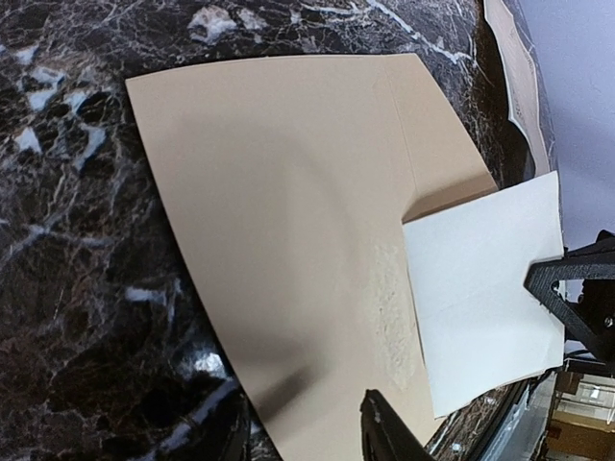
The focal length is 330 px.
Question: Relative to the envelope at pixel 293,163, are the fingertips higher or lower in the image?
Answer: lower

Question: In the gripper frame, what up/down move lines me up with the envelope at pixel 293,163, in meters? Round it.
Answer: 0.06 up

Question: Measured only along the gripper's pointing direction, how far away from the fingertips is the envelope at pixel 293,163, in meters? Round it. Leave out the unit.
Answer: 0.04

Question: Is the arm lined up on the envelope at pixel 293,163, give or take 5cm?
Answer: no

